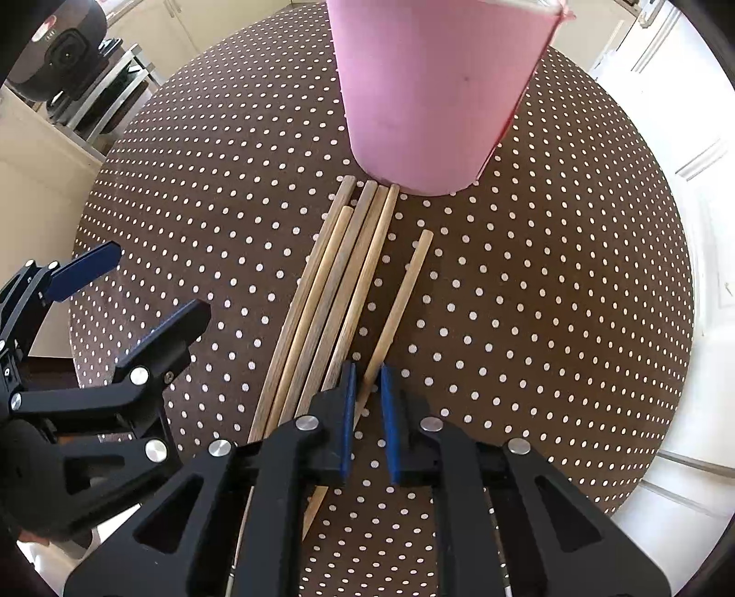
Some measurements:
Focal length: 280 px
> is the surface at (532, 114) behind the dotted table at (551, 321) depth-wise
Yes.
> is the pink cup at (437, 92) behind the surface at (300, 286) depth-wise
No.
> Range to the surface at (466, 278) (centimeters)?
That's 11.9 cm.
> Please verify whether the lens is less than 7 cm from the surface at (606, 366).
No.
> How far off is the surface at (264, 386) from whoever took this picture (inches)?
The depth is 4.6 in.
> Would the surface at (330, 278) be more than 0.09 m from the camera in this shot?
Yes.
